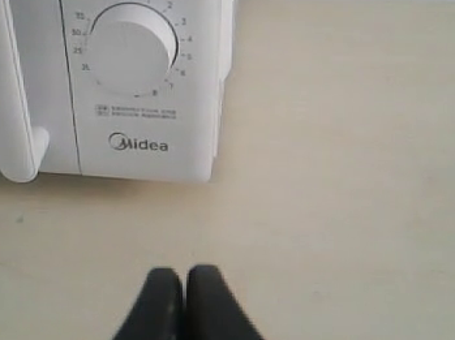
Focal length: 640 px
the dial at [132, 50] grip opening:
4.3 cm
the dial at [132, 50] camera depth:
31.9 cm
